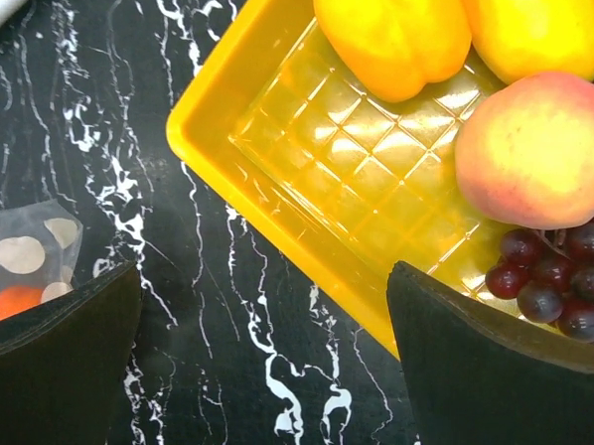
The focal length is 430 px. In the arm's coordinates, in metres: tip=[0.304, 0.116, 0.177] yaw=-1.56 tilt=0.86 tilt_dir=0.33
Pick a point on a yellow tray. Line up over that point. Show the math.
Yellow tray: at (314, 161)
Spot straight below the gripper: (335, 223)
Error right in the image ~ -0.015 m
Error up in the image ~ 0.043 m
Image right, in the arm's axes = (cos(yaw), sin(yaw)) = (cos(-1.56), sin(-1.56)) = (0.011, -1.000)
Image up, in the arm's axes = (-sin(yaw), cos(yaw)) = (1.000, 0.011)
Move = error right * image right + error up * image up = -0.015 * (0.011, -1.000) + 0.043 * (1.000, 0.011) = (0.043, 0.015) m
New position = tip + move = (0.304, 0.116) + (0.043, 0.015) = (0.347, 0.131) m
Distance to move = sqrt(0.043**2 + 0.015**2) = 0.046 m
Lined up before the move (within 0.02 m)? 0.046 >= 0.02, so no
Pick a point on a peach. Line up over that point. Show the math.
Peach: at (547, 151)
Spot straight below the gripper: (335, 223)
Error right in the image ~ 0.108 m
Error up in the image ~ 0.041 m
Image right, in the arm's axes = (cos(yaw), sin(yaw)) = (cos(-1.56), sin(-1.56)) = (0.011, -1.000)
Image up, in the arm's axes = (-sin(yaw), cos(yaw)) = (1.000, 0.011)
Move = error right * image right + error up * image up = 0.108 * (0.011, -1.000) + 0.041 * (1.000, 0.011) = (0.042, -0.108) m
New position = tip + move = (0.304, 0.116) + (0.042, -0.108) = (0.346, 0.008) m
Distance to move = sqrt(0.042**2 + (-0.108)**2) = 0.116 m
Lined up before the move (within 0.02 m)? 0.116 >= 0.02, so no
